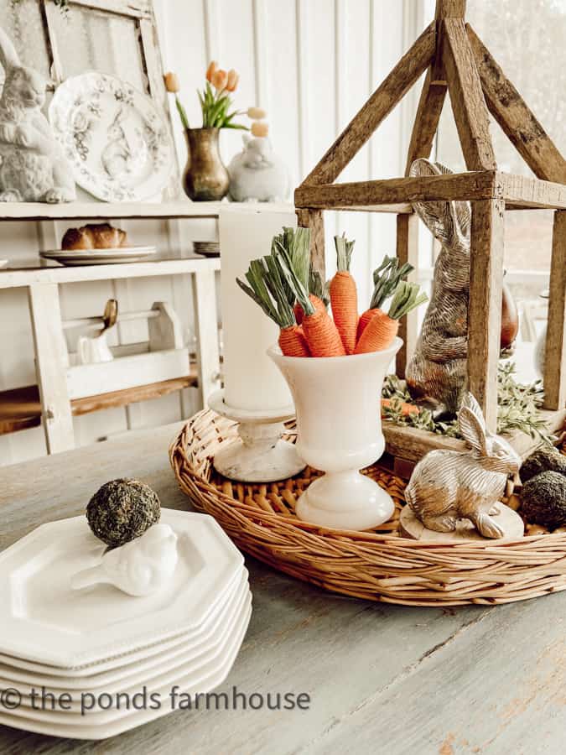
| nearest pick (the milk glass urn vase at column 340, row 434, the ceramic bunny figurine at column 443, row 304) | milk glass urn vase |
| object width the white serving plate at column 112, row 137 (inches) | 11.8 |
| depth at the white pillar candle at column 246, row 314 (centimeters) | 89.3 |
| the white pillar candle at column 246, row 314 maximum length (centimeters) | 21.6 |
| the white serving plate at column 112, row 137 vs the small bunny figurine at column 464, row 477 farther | white serving plate |
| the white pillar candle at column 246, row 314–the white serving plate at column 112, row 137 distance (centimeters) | 100.1 |
